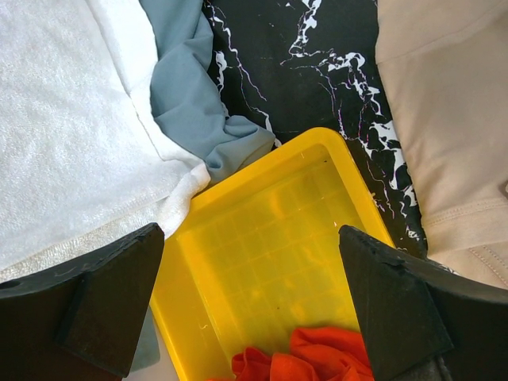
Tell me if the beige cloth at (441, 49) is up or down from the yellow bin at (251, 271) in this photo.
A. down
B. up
B. up
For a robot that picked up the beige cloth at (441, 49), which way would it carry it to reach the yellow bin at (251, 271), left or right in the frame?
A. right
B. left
B. left
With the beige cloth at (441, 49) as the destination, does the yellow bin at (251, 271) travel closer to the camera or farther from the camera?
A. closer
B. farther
A. closer
